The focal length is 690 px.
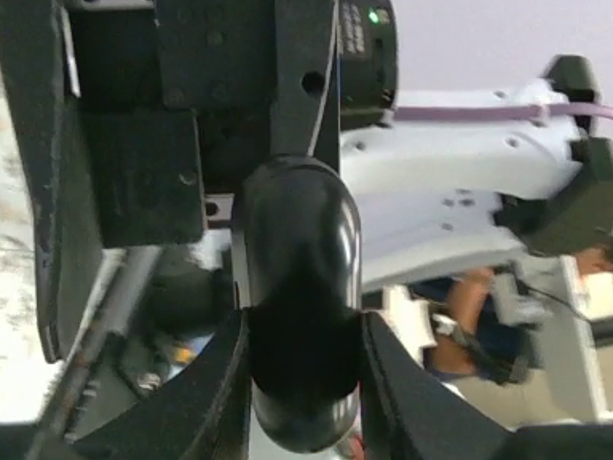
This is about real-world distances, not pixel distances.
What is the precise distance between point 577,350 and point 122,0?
3.422ft

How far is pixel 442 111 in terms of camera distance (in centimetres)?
40.0

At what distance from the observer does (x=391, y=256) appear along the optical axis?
21.21 inches

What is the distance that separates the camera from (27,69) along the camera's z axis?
210 millimetres

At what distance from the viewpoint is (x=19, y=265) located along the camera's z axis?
1.623ft

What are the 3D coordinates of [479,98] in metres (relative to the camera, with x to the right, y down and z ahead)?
(0.105, -0.080, 0.412)

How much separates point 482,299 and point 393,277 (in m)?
1.144

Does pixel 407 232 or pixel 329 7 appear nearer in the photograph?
pixel 329 7

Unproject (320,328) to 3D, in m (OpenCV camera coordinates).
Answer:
(0.003, 0.019, 0.136)

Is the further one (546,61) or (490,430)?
(546,61)

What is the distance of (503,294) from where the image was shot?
3.753 feet

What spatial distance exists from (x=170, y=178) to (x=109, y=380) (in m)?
0.356

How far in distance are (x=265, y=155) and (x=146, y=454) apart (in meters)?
0.200

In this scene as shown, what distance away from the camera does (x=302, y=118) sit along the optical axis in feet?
0.697

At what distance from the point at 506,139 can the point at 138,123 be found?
0.774ft

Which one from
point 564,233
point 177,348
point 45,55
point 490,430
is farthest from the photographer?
point 177,348

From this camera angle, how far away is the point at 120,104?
0.247 m

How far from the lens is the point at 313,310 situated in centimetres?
13.5

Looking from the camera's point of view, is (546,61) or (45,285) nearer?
(45,285)

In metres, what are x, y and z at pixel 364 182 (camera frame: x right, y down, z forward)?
(0.034, -0.028, 0.401)

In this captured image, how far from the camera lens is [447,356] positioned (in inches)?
67.51

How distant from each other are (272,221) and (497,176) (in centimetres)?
30.5

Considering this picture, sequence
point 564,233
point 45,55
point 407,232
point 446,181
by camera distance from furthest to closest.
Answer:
point 407,232 → point 564,233 → point 446,181 → point 45,55
